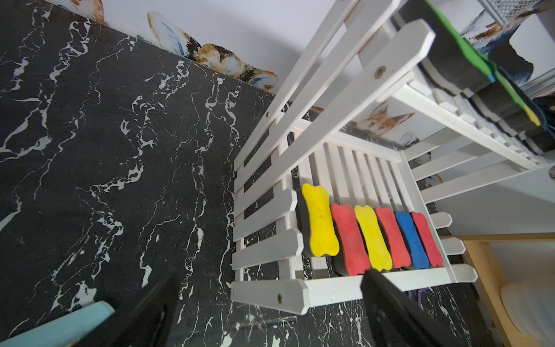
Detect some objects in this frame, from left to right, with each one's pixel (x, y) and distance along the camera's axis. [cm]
1. light blue object: [62, 331], 18.7 cm
2. white wooden shelf rack: [281, 97], 22.5 cm
3. wooden frame: [479, 254], 49.2 cm

